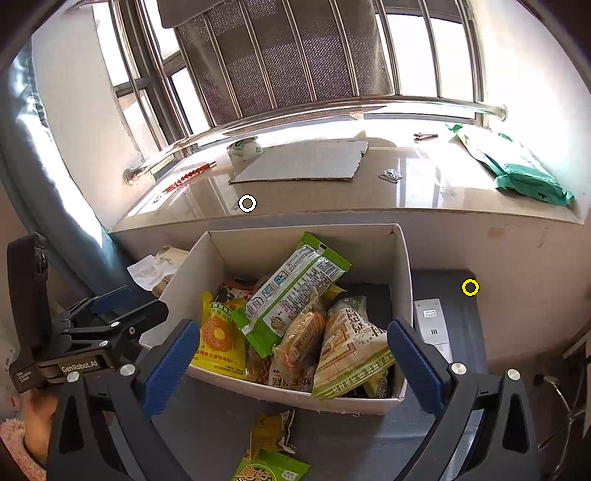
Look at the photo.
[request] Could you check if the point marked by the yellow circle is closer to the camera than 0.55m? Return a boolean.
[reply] True
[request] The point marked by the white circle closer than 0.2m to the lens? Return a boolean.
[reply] False
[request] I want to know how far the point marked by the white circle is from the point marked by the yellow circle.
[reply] About 0.411m.
